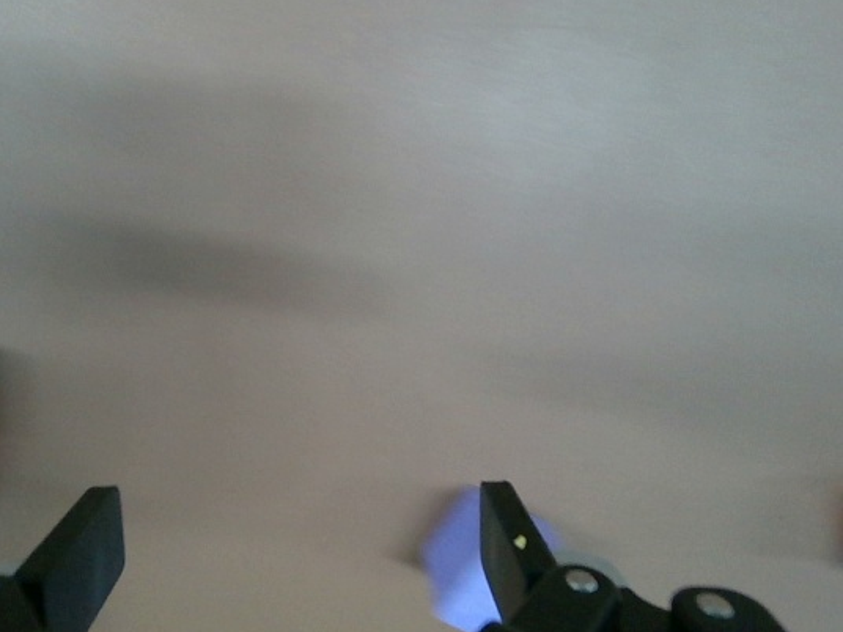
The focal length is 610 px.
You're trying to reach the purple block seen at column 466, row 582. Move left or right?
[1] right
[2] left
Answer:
[1] right
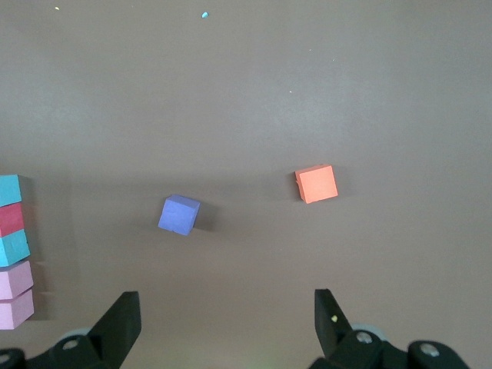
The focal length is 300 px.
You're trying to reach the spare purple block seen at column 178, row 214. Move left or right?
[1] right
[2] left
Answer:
[2] left
